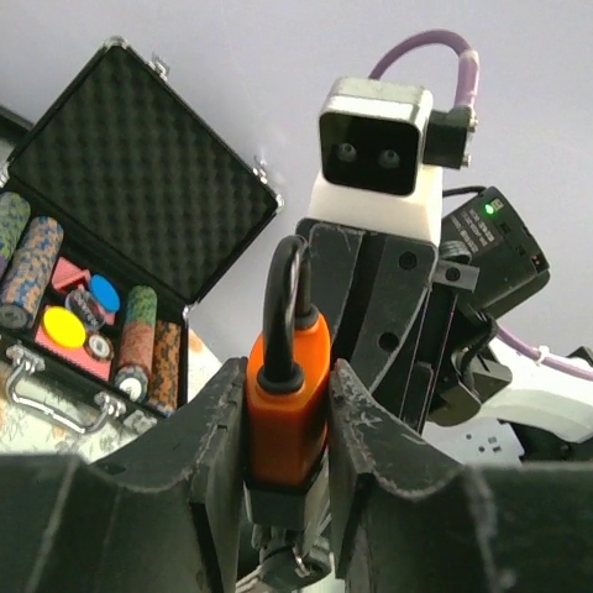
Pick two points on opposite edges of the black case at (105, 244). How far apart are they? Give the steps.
True size ≈ 28.9 cm
Endpoints: (4, 168), (190, 309)
Size in pixels = √((190 − 4)² + (309 − 168)²) = 233 px
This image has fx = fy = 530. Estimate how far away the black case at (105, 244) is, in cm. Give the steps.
Distance = focal length × true size / size in pixels = 530 × 28.9 / 233 = 65.7 cm
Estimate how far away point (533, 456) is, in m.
0.527
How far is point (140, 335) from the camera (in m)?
0.631
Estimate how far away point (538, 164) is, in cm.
69.5
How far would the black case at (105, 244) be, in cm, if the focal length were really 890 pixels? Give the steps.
Distance = focal length × true size / size in pixels = 890 × 28.9 / 233 = 110.4 cm
